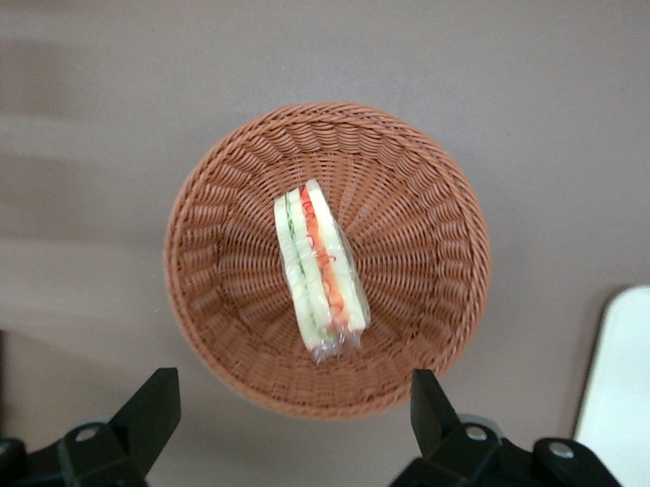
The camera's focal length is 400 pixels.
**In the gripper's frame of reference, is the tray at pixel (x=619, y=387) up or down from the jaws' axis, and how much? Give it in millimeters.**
It's 137 millimeters down in the gripper's frame.

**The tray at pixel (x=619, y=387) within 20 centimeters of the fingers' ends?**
No.

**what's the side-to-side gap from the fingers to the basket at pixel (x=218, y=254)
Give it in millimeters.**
Just about 97 millimeters to the left.

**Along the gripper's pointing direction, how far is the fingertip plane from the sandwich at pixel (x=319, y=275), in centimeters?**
I'd say 14.5 centimeters.

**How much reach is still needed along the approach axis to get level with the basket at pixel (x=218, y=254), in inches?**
Approx. 9.5 inches.

